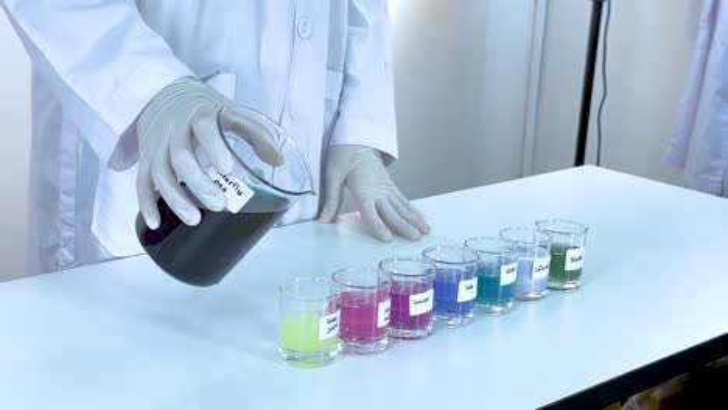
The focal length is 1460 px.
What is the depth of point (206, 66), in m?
1.45
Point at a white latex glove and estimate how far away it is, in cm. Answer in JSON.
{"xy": [179, 142], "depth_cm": 118.5}
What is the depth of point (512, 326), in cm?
124.8
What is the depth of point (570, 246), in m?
1.34
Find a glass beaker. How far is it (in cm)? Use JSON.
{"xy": [240, 213], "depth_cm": 113.4}
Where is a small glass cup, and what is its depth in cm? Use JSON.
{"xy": [308, 322], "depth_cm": 114.1}
